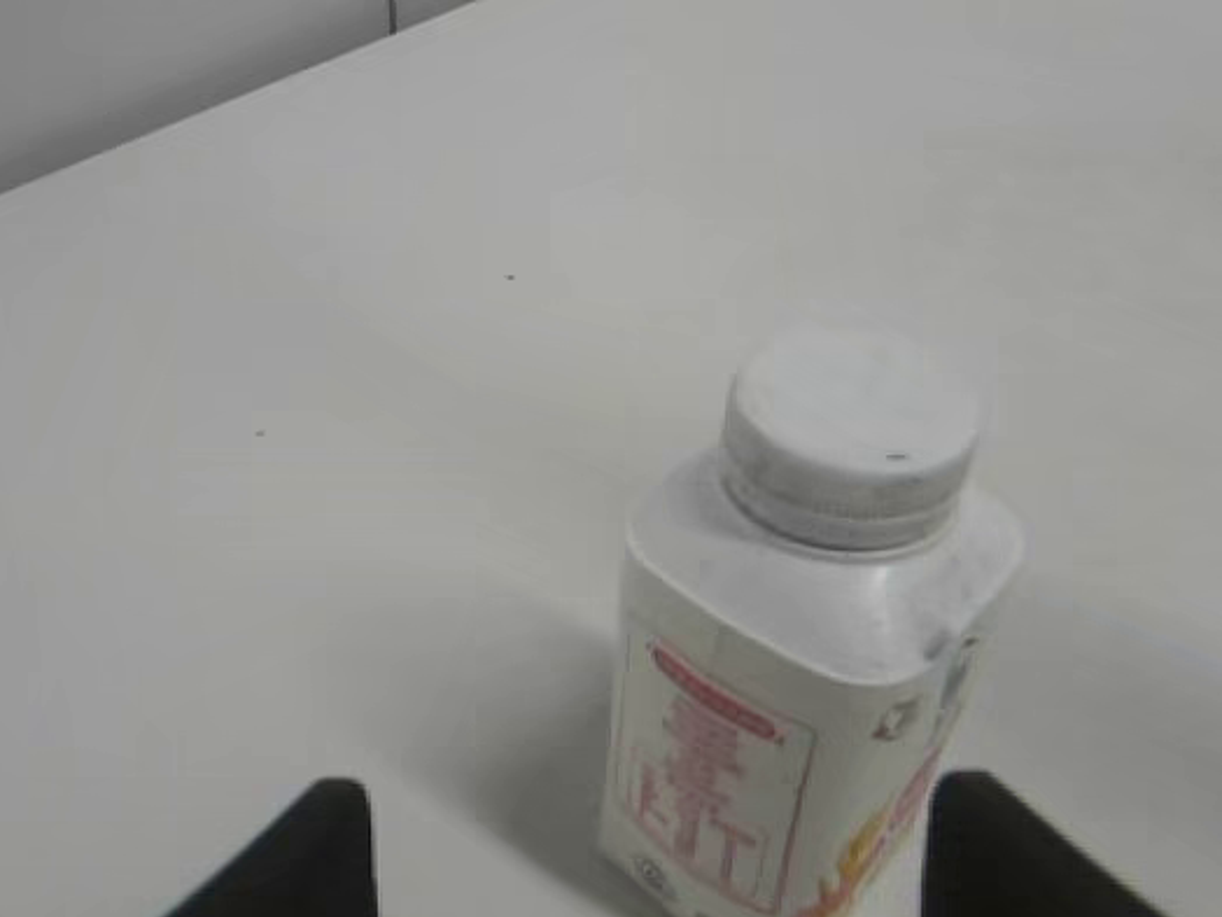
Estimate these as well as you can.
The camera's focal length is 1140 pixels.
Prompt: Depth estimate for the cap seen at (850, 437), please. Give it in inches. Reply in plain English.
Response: The cap seen at (850, 437) has a depth from the camera of 6.2 in.

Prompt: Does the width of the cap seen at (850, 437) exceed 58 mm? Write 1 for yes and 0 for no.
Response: 0

